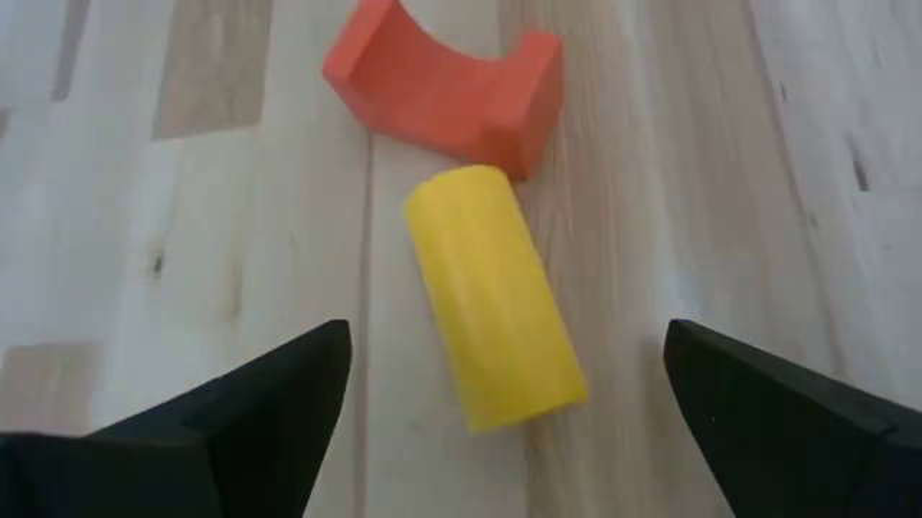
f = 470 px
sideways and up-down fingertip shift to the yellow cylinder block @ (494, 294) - Left: 0.2 inches, up: 0.5 inches.
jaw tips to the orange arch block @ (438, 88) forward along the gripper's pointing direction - 1.8 inches.
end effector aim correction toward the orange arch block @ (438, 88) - Left: 0.7 inches, up: 2.2 inches.
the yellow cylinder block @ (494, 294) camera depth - 4.0 inches.
